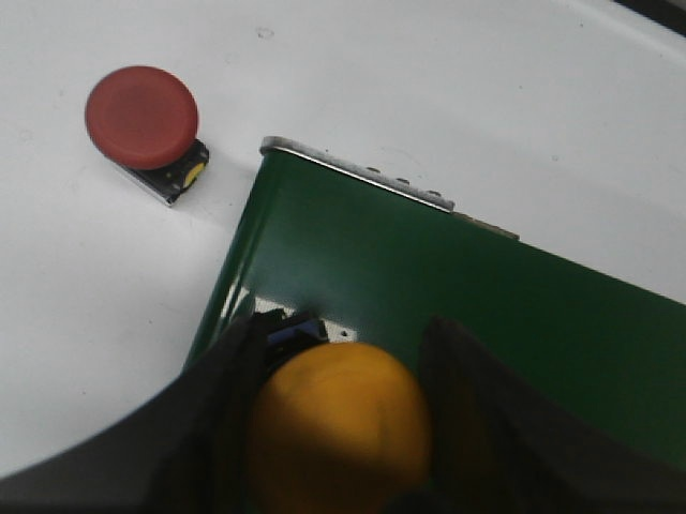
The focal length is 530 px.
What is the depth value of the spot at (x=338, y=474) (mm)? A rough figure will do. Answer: Roughly 97mm.
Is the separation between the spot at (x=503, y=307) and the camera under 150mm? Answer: no
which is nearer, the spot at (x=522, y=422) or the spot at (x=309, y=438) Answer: the spot at (x=522, y=422)
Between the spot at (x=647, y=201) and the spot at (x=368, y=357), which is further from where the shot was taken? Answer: The spot at (x=647, y=201) lies farther out.
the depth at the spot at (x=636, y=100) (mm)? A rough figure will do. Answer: Maybe 335mm.
